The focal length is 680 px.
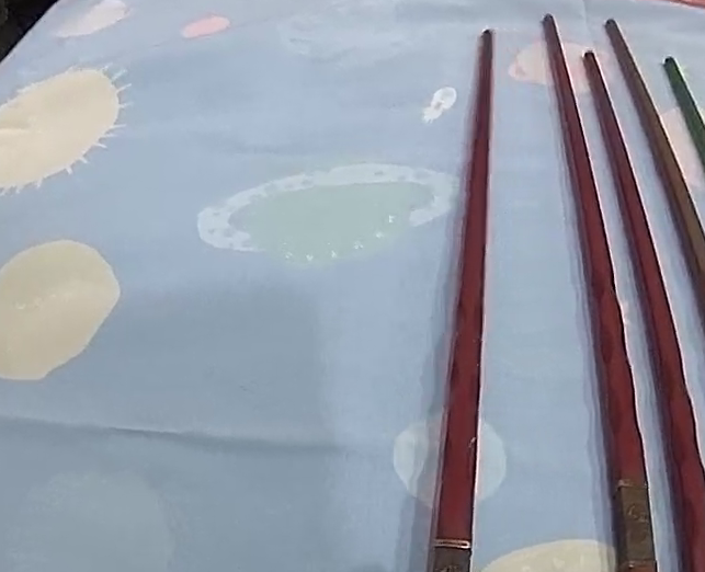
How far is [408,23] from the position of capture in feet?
0.841

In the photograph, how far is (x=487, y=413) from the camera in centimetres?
14.8

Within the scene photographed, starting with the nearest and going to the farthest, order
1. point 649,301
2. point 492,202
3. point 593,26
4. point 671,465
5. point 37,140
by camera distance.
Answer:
point 671,465
point 649,301
point 492,202
point 37,140
point 593,26

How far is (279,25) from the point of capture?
0.261 meters

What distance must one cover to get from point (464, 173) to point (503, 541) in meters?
0.110

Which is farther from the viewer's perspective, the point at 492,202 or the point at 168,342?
the point at 492,202

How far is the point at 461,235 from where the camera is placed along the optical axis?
18.2 cm

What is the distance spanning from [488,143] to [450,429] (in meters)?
0.100

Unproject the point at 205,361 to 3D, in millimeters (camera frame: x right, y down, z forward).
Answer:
(-36, 17, 162)

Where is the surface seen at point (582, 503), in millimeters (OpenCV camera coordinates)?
(49, 46, 133)

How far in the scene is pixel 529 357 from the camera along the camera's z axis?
0.157 meters

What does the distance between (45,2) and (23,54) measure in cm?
32.4

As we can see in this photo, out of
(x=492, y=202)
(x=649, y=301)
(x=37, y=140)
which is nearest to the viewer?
(x=649, y=301)

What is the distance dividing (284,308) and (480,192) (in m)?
0.066

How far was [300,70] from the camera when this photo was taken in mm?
238

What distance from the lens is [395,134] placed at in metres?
0.211

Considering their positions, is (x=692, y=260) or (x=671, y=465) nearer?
(x=671, y=465)

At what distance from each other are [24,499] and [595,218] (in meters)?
0.167

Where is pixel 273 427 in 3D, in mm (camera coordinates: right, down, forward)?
(-18, 31, 149)

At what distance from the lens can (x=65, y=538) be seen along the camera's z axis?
135 millimetres

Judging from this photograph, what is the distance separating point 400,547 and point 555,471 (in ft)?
0.125

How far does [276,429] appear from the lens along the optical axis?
0.149m

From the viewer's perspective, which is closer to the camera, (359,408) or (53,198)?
(359,408)
